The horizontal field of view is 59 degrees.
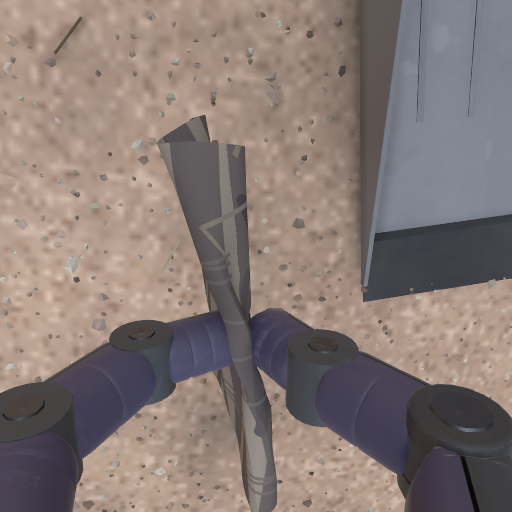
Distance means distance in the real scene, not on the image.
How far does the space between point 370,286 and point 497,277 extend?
87 mm

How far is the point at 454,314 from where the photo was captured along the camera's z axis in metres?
0.295

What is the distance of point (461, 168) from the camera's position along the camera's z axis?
0.256 metres

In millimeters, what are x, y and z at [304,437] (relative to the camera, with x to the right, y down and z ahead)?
(34, 126, 311)

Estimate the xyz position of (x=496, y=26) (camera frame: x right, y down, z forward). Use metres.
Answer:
(0.125, -0.119, 0.232)

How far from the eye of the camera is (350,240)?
264 mm

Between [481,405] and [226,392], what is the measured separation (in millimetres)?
101

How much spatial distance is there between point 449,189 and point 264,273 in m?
0.118

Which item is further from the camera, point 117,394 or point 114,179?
point 114,179

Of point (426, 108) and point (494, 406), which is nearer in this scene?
point (494, 406)

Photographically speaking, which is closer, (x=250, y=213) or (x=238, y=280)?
(x=238, y=280)

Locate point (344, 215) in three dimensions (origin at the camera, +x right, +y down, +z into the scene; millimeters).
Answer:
(51, -23, 258)

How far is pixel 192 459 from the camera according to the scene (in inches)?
11.88

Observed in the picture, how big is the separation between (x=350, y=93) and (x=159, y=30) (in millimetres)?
100

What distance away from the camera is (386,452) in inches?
3.48

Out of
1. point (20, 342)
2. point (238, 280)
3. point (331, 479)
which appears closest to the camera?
point (238, 280)

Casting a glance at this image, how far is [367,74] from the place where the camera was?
8.78 inches

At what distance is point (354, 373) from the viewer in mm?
99

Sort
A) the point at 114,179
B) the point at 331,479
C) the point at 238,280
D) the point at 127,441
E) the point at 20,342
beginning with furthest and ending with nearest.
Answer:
the point at 331,479 > the point at 127,441 > the point at 20,342 > the point at 114,179 > the point at 238,280

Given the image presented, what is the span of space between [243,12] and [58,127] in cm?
10.5

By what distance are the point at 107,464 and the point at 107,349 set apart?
0.226 m

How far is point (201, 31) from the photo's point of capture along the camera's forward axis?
0.214 meters

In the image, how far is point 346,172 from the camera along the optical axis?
0.250m
